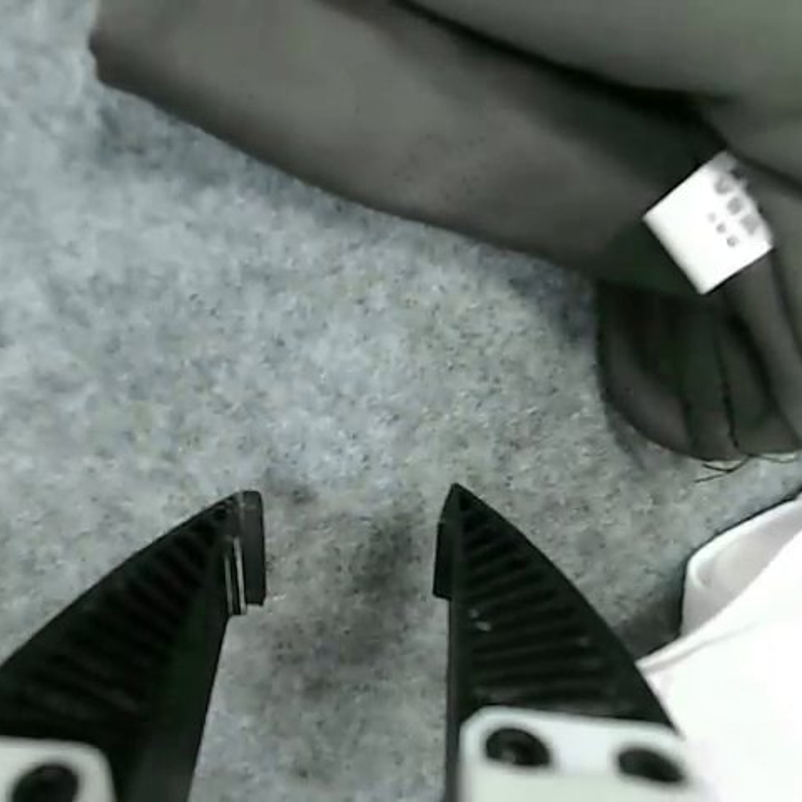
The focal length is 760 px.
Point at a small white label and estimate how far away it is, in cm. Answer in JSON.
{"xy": [709, 223], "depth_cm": 10.2}
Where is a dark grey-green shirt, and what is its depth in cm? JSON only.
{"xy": [448, 117], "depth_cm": 10.4}
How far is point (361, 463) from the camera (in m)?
0.132
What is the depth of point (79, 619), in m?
0.097
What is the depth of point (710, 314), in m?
0.118
